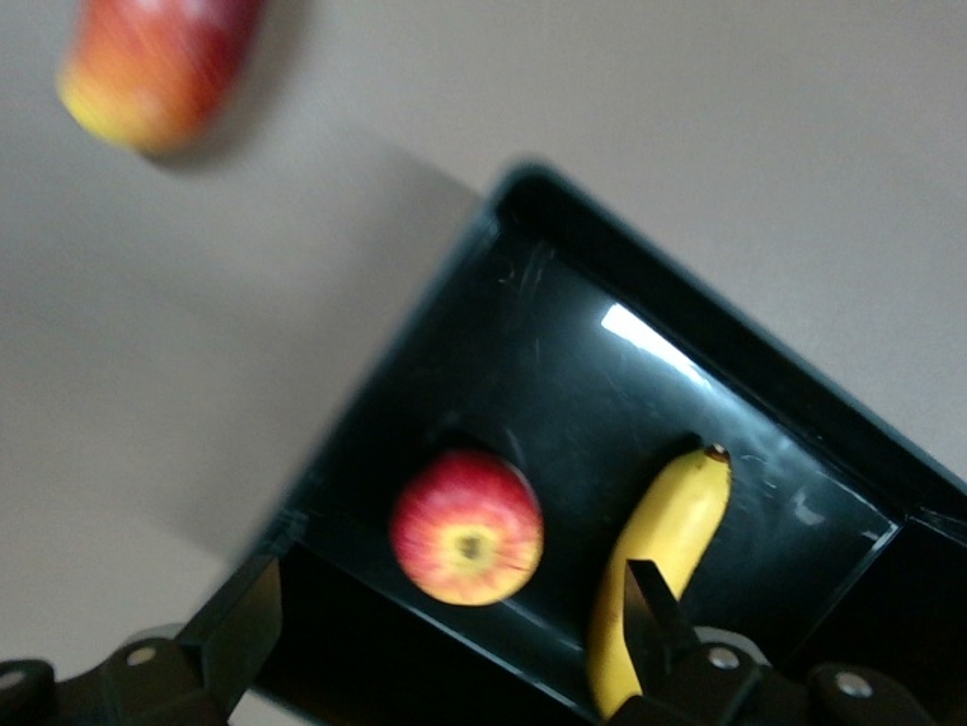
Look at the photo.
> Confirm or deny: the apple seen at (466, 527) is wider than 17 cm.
no
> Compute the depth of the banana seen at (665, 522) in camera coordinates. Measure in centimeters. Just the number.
30.6
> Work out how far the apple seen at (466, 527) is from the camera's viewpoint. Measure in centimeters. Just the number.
26.7
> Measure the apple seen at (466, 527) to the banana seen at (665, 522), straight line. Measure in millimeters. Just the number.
111
